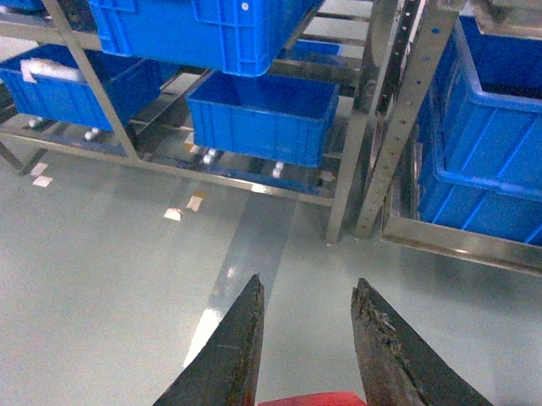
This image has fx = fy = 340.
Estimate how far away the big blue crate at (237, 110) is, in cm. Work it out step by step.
True span: about 41.3 cm
Edges: (188, 102), (328, 126)
Span in the image = sqrt((328 - 188)^2 + (126 - 102)^2) = 142 px
Distance = focal length * true span / span in the image = 340 * 41.3 / 142 = 98.9 cm
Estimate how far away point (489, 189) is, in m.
0.66
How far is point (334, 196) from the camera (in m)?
0.94
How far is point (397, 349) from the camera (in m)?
0.07
